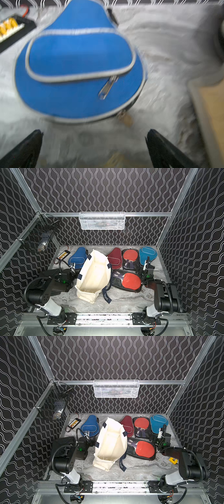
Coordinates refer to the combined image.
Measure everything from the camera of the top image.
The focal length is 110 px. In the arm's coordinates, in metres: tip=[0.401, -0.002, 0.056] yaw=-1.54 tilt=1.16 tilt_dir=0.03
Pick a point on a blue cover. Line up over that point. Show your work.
Blue cover: pixel (77, 63)
Going straight down, the gripper lands at: (96, 146)
Error right in the image ~ -0.025 m
Error up in the image ~ 0.078 m
Image right, in the arm's axes = (cos(yaw), sin(yaw)) = (cos(-1.54), sin(-1.54)) = (0.031, -1.000)
Image up, in the arm's axes = (-sin(yaw), cos(yaw)) = (1.000, 0.031)
Move = error right * image right + error up * image up = -0.025 * (0.031, -1.000) + 0.078 * (1.000, 0.031) = (0.077, 0.027) m
New position = tip + move = (0.401, -0.002) + (0.077, 0.027) = (0.478, 0.025) m
Length of the move = sqrt(0.077**2 + 0.027**2) = 0.082 m
Lined up already (within 0.02 m)? 0.082 >= 0.02, so no
